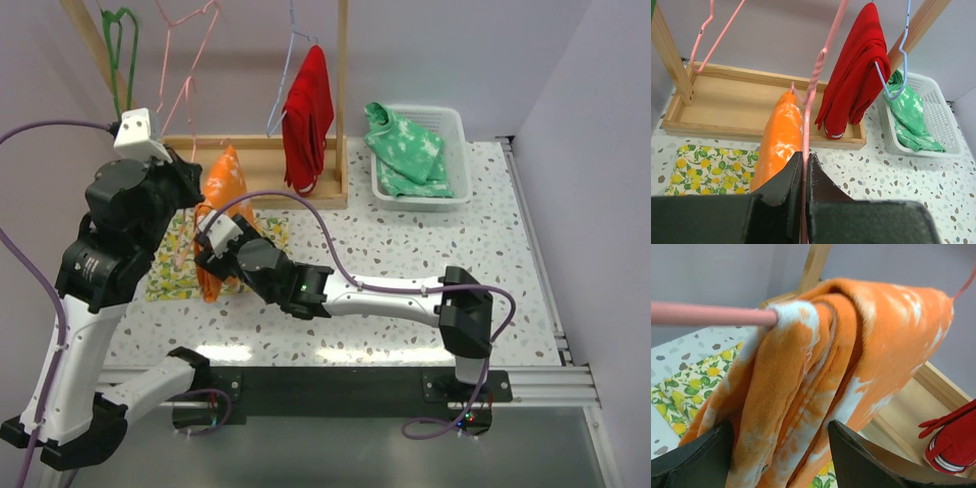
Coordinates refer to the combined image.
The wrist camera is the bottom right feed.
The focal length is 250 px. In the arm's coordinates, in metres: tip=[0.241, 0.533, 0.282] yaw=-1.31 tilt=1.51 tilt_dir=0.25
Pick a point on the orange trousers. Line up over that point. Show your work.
Orange trousers: pixel (827, 349)
Where the gripper would land: (780, 426)
Gap right in the picture ≈ 0.009 m
Gap up in the picture ≈ 0.008 m
Picture right, in the arm's axes = (cos(yaw), sin(yaw)) = (cos(-1.31), sin(-1.31)) = (0.258, -0.966)
Picture up, in the arm's axes = (-sin(yaw), cos(yaw)) = (0.966, 0.258)
Move = gap right × picture right + gap up × picture up = 0.009 × (0.258, -0.966) + 0.008 × (0.966, 0.258) = (0.010, -0.007) m
Target = tip + move = (0.241, 0.533) + (0.010, -0.007) = (0.251, 0.526) m
Length of the move = √(0.010² + (-0.007)²) = 0.012 m
Lined up before moving (within 0.02 m)? 0.012 < 0.02, so yes
